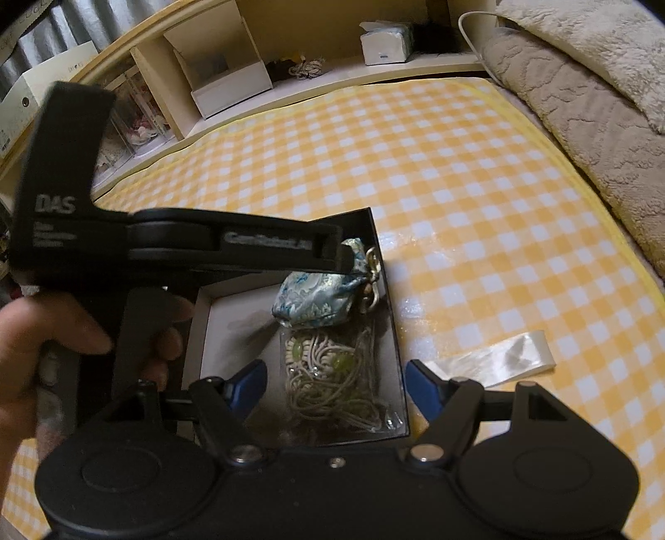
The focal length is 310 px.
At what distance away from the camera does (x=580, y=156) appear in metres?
0.272

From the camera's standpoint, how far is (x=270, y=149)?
45.5 cm

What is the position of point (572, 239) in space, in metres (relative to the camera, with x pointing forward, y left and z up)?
(0.253, -0.243, 0.051)

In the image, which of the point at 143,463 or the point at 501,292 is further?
the point at 501,292

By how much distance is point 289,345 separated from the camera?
244 millimetres

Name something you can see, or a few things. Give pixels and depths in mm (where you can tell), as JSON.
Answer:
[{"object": "flat clear wrapper", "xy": [494, 359]}, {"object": "black box", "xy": [358, 225], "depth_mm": 254}]

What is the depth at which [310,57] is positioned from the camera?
0.628 m

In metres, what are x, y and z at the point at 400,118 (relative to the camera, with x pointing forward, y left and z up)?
(0.419, -0.095, 0.261)

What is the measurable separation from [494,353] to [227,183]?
1.383 feet

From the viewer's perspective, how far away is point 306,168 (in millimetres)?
400

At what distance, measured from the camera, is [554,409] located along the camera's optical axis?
0.220 feet

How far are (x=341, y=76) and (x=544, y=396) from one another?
2.130ft

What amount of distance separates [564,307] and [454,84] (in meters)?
0.452

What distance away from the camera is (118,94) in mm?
506

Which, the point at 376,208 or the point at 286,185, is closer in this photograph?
the point at 376,208

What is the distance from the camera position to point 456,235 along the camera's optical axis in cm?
28.8

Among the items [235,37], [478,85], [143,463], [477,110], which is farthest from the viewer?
[235,37]

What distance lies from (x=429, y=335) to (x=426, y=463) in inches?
7.83
